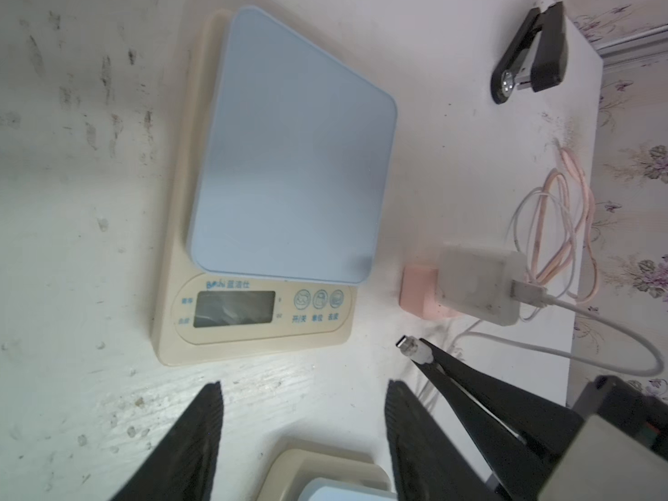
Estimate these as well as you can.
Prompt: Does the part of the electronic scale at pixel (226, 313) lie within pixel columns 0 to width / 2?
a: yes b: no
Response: a

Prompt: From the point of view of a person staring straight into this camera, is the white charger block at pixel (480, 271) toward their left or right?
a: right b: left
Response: b

